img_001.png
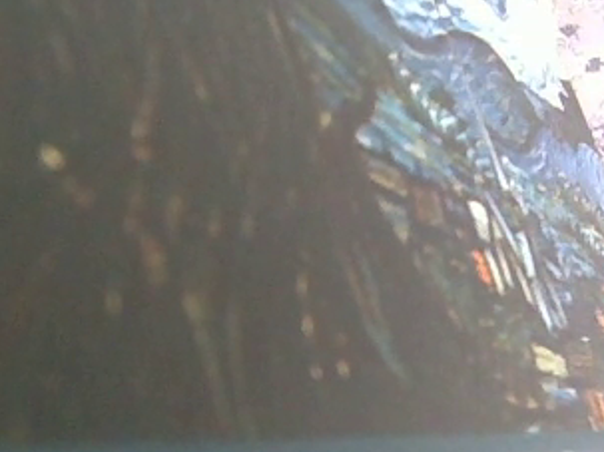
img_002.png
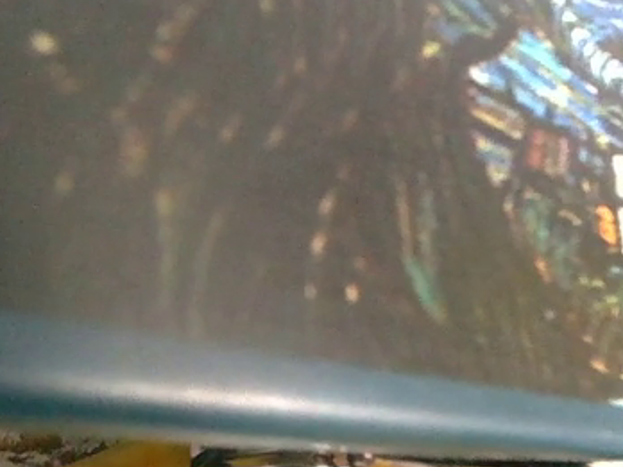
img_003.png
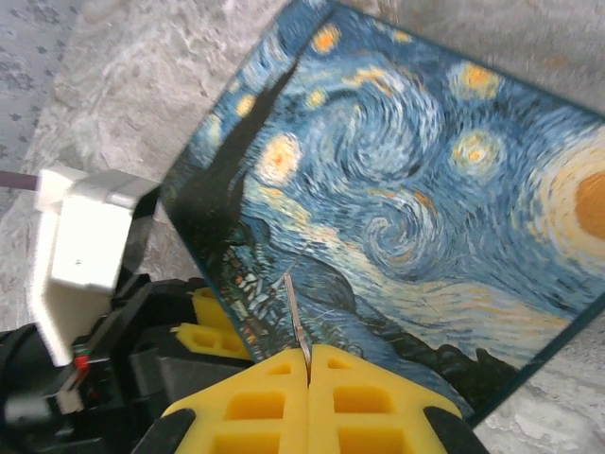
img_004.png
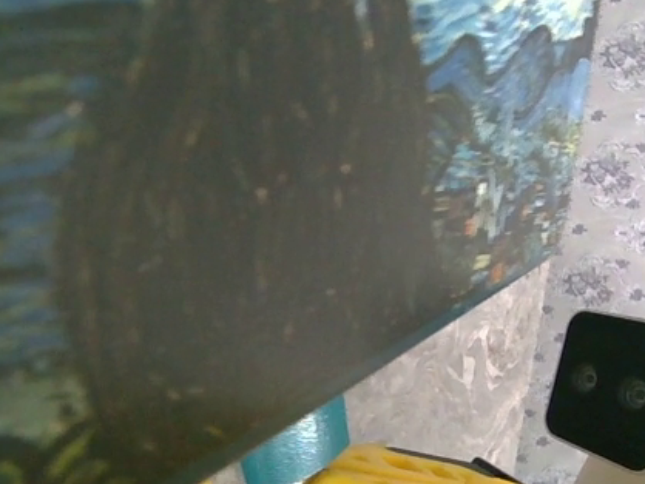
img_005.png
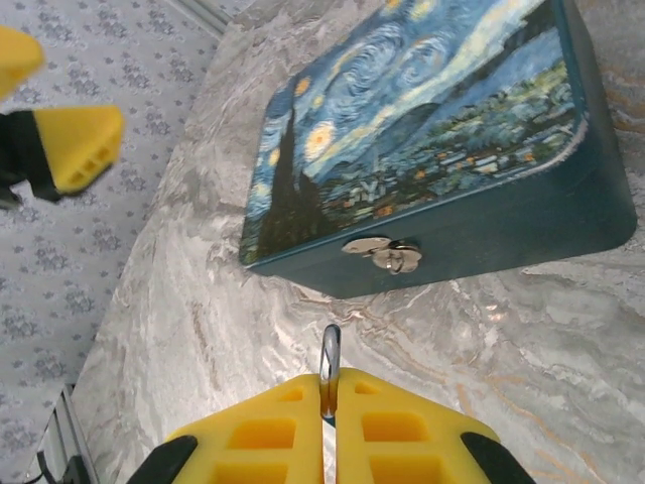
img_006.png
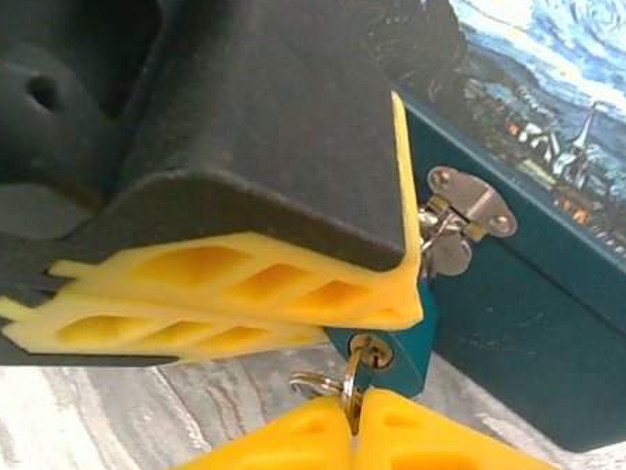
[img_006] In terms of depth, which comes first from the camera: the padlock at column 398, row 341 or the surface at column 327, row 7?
The surface at column 327, row 7 is in front.
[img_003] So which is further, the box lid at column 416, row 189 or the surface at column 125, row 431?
The more distant is the surface at column 125, row 431.
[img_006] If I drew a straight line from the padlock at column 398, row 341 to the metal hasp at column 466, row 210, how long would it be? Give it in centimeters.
approx 3.3 centimeters
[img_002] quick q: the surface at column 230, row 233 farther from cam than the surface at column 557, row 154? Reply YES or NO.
NO.
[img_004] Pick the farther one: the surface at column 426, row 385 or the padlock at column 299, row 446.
I think the surface at column 426, row 385.
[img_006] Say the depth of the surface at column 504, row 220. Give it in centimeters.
Approximately 11.5 centimeters.
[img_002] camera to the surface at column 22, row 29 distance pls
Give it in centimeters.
Estimated at 3.7 centimeters.
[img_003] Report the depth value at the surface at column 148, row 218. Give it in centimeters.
Estimated at 15.8 centimeters.
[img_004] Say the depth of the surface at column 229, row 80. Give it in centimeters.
Estimated at 4.7 centimeters.
